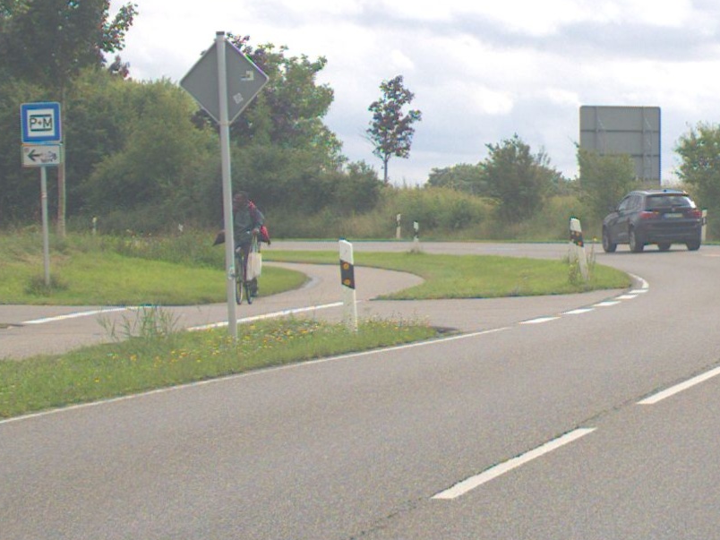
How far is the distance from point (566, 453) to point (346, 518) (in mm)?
3317

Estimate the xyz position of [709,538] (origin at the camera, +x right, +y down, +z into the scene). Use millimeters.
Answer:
(1396, 1066, 12237)

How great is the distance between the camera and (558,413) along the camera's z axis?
18795mm

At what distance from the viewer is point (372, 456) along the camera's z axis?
624 inches

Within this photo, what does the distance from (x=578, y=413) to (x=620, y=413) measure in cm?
26

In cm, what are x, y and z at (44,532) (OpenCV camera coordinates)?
(-127, 105, 1249)

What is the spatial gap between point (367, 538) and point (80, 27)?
148 ft

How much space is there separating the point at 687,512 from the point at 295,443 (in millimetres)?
3904

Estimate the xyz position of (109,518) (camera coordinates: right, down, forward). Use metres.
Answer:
(-1.05, 1.04, 13.01)

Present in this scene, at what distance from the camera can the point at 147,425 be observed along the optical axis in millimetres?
18184

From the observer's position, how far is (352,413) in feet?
62.1

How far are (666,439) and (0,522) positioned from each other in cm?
498

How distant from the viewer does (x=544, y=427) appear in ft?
57.9

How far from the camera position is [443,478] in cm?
1466

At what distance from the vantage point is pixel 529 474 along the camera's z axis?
14810 mm

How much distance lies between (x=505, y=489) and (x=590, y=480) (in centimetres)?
58

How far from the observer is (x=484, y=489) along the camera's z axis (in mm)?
14127

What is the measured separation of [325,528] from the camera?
41.4 ft
